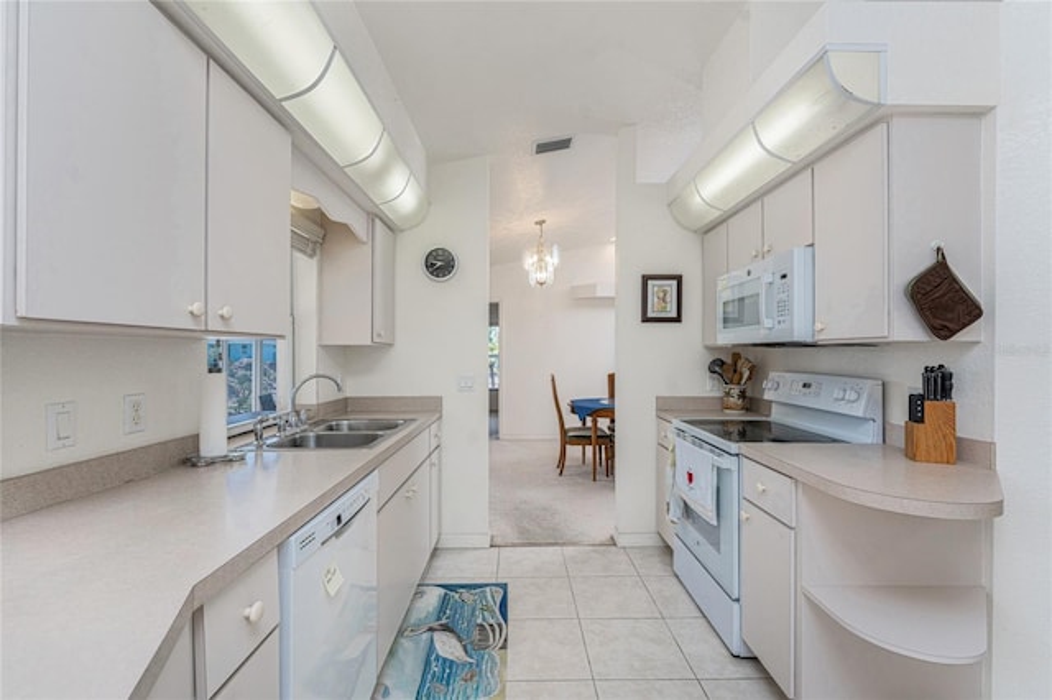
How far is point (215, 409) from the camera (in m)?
1.612
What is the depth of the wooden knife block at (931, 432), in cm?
158.1
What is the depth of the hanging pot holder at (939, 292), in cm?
148.9
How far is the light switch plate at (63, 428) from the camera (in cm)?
118.8
